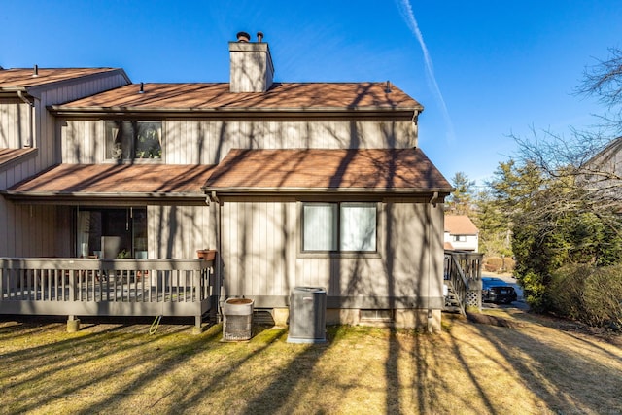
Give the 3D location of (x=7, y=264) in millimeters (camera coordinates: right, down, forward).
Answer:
(-6374, 1203, 6195)

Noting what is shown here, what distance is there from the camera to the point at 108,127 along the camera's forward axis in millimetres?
8633

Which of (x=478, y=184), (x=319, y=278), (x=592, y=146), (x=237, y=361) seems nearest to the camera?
(x=237, y=361)

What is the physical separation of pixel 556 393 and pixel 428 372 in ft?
5.63

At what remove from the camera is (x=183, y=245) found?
775 cm

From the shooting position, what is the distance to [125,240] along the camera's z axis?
9.04m

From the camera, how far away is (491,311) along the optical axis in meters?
10.4

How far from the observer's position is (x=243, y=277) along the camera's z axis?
6832mm

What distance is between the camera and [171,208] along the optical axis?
7738 mm

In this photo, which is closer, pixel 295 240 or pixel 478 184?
pixel 295 240

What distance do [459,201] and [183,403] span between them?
2215 inches

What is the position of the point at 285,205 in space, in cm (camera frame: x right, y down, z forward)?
(-60, -4, 683)

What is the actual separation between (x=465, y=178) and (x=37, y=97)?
56.4 metres

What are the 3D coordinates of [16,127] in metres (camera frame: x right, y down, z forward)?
(-8.02, -2.17, 8.02)

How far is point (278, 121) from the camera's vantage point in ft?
27.9

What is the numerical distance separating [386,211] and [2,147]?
10.4 m

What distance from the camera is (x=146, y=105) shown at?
331 inches

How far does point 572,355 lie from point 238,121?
9322mm

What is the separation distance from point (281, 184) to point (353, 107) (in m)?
3.32

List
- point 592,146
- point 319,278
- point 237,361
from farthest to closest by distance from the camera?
1. point 592,146
2. point 319,278
3. point 237,361

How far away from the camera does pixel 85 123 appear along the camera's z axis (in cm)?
857

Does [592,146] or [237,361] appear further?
[592,146]

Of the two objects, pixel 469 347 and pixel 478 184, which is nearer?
pixel 469 347
